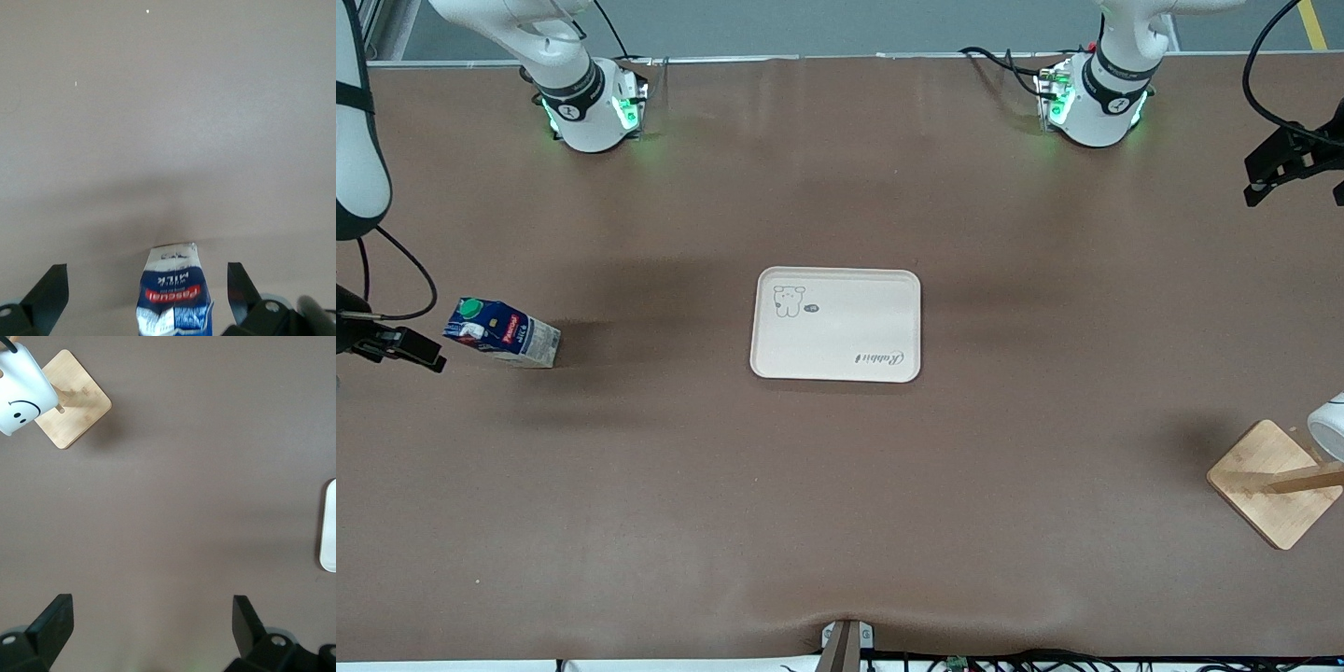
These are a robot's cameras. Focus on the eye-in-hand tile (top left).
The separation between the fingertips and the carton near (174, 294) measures 12.2 cm.
